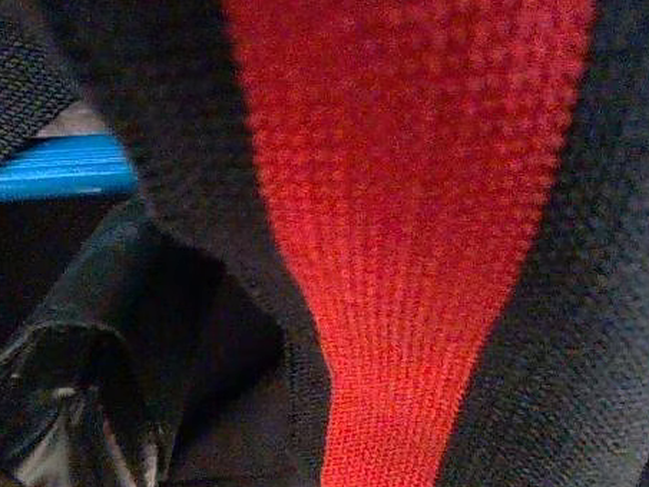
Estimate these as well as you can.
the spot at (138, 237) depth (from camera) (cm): 7.0
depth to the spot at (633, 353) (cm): 5.8
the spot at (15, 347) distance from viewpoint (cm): 6.0
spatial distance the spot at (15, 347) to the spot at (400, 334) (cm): 4.1
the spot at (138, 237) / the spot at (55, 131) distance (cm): 2.6
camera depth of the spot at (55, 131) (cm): 8.3
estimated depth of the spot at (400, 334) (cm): 6.3
